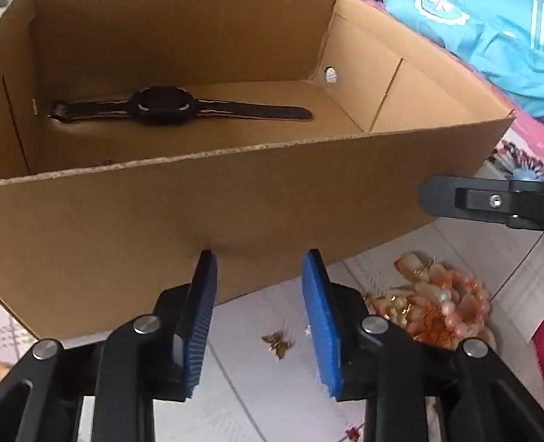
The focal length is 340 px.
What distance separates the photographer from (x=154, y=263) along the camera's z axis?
11.5 centimetres

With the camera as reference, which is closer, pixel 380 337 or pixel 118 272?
pixel 380 337

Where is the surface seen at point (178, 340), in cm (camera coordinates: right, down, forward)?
(-2.2, 2.9, 7.6)

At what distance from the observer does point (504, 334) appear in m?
0.206

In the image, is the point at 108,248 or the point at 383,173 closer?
the point at 108,248

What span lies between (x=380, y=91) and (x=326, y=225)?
197mm

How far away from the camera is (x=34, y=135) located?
0.198 m

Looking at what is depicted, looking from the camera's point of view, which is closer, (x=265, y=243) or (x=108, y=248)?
(x=108, y=248)

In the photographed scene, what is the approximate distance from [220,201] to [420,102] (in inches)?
8.84

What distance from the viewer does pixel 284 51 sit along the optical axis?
0.316m

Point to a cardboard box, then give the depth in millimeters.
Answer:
(166, 228), 102 millimeters

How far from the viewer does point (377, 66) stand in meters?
0.278

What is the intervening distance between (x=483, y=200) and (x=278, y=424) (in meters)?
0.139

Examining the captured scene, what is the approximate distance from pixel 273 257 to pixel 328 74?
0.259 meters

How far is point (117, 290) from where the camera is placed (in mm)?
121

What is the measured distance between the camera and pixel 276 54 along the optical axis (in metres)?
0.316

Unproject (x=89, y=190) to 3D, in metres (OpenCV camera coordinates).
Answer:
(-0.046, -0.007, 0.077)

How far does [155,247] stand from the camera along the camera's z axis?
10.8cm
